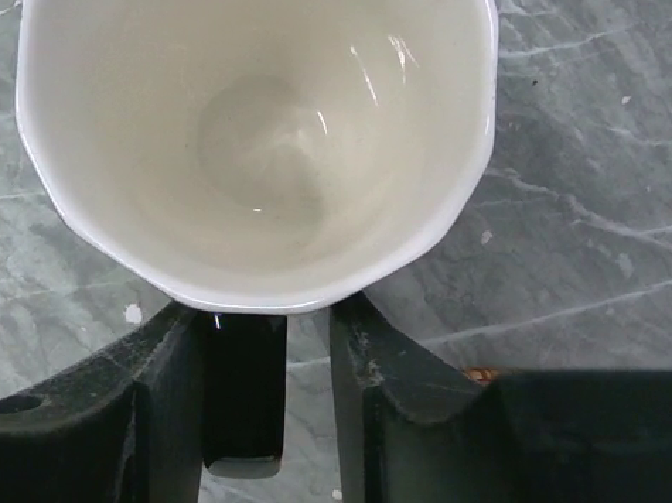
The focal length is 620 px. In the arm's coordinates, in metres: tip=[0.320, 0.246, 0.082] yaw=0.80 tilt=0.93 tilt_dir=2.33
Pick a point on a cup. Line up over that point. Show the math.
Cup: at (259, 19)
Spot straight below the gripper: (274, 294)
Offset right in the picture: about -0.004 m
Offset up in the picture: about 0.064 m
Picture right, in the arm's axes = (cos(yaw), sin(yaw)) = (cos(0.80), sin(0.80)) = (0.697, 0.717)
Picture up, in the arm's axes = (-sin(yaw), cos(yaw)) = (-0.717, 0.697)
Move = offset right * picture right + offset up * picture up = -0.004 * (0.697, 0.717) + 0.064 * (-0.717, 0.697) = (-0.049, 0.042) m
Goal = tip + move = (0.320, 0.246) + (-0.049, 0.042) = (0.271, 0.288) m
Length of the move = sqrt((-0.049)^2 + 0.042^2) = 0.065 m
Lined up to begin with (within 0.02 m)? 0.065 >= 0.02, so no
